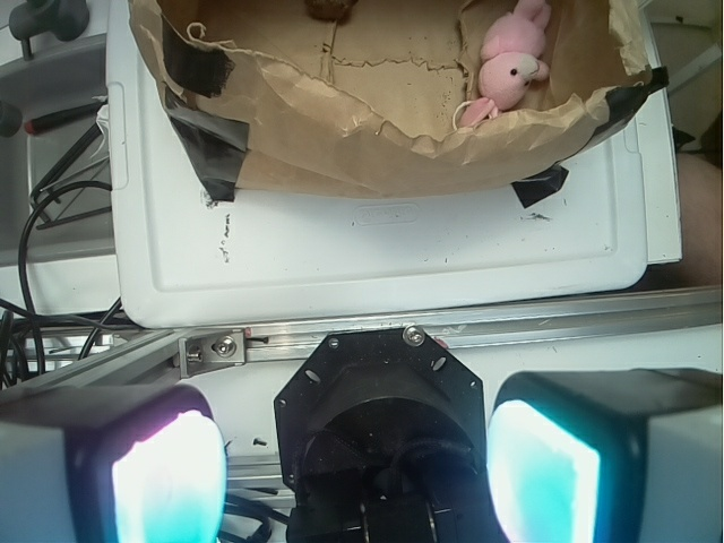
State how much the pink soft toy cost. Can't tell from the photo
What's the depth of point (632,197) in this frame? 281 mm.
What's the depth to the aluminium rail at pixel (453,328)? 277 mm.
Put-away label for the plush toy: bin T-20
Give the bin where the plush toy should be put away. T-20
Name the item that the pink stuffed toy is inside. A brown paper bag or box
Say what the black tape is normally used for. Sticking or holding things together
What is the depth value of point (174,267)? 276 mm.
distance camera the white board at pixel (373,255) 279 mm.
